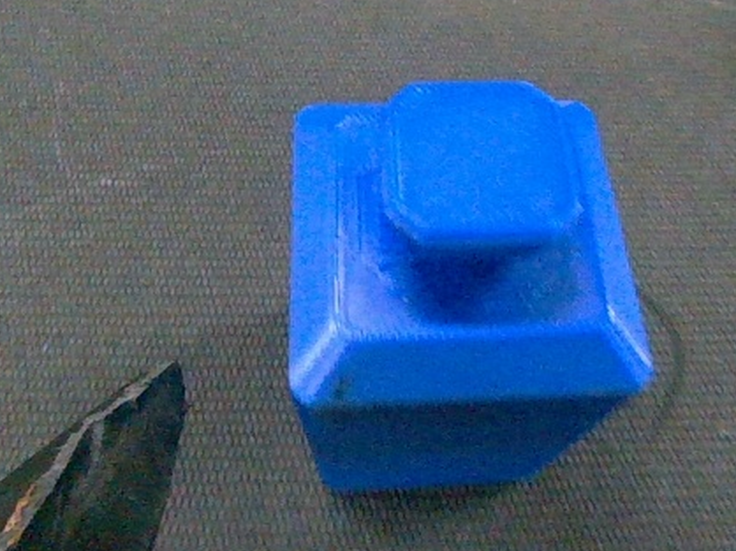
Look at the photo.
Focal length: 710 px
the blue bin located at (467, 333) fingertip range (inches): 0.7
